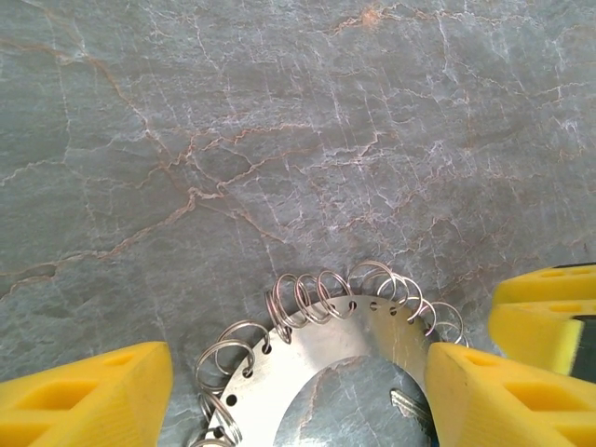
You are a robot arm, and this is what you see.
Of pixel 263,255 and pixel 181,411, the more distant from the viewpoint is pixel 263,255.
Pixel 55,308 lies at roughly 12 cm from the camera.
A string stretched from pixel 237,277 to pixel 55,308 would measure 6 cm.
